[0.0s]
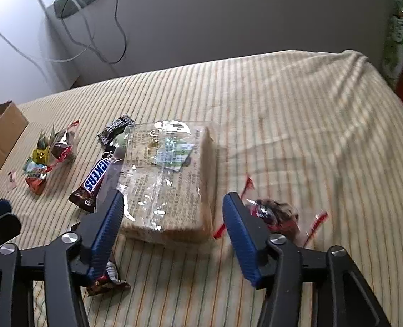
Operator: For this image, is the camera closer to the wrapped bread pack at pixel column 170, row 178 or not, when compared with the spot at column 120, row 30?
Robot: yep
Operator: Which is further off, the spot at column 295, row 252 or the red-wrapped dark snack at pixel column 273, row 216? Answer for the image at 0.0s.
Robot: the red-wrapped dark snack at pixel column 273, row 216
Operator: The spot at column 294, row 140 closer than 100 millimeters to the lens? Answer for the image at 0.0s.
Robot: nope
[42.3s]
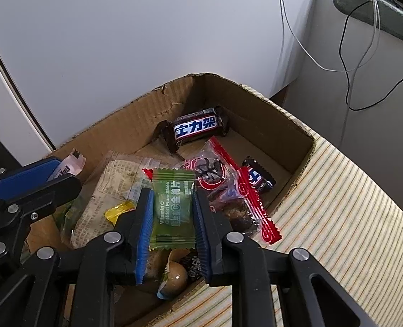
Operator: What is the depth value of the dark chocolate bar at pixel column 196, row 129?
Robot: about 249 millimeters
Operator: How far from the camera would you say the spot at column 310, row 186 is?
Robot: about 236 millimeters
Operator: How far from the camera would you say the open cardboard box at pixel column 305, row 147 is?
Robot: about 205 millimeters
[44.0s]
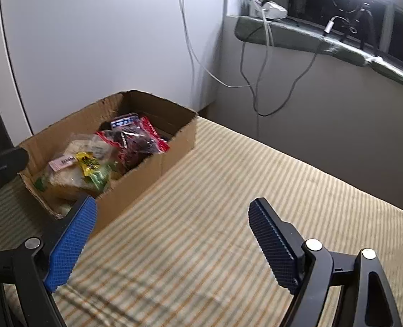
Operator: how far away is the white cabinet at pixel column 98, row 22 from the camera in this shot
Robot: about 283 millimeters
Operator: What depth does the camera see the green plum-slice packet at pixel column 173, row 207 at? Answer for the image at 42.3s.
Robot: about 119 millimeters
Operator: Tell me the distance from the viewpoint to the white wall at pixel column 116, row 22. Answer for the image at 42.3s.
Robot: about 163 millimeters
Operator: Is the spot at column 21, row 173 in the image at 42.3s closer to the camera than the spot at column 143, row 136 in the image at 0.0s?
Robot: yep
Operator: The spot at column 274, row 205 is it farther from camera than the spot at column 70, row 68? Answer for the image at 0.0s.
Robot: nope
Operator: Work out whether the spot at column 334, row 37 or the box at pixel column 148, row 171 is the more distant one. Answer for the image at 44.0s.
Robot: the spot at column 334, row 37
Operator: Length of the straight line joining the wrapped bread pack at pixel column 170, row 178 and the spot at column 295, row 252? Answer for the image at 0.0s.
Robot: about 120 millimeters
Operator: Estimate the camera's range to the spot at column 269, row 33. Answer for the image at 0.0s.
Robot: about 551 millimeters
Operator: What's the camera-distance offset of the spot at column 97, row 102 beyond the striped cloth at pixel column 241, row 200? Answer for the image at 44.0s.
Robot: about 47 millimeters
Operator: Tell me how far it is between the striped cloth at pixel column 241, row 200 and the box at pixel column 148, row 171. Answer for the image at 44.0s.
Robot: about 132 millimeters
